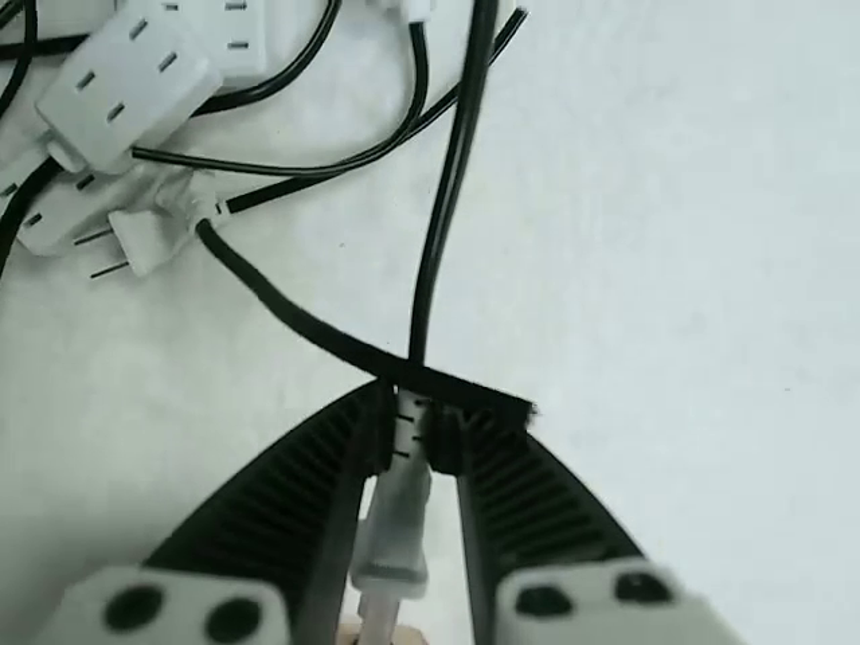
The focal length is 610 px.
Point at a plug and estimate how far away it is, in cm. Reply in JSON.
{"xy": [132, 83], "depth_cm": 19.4}
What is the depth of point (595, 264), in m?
0.237
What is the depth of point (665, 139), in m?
0.233
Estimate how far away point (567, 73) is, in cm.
22.8
